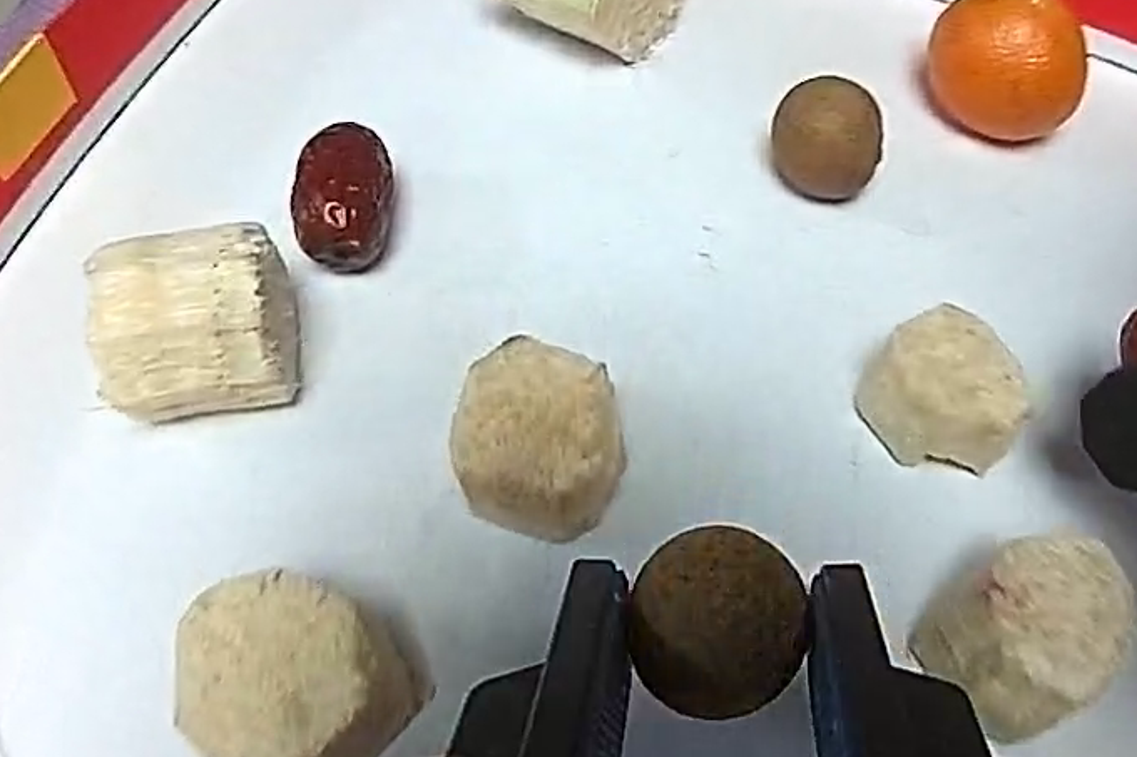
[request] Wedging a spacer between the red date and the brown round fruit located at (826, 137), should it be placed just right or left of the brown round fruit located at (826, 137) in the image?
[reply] Left.
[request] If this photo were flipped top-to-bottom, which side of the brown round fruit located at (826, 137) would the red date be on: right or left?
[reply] Left.
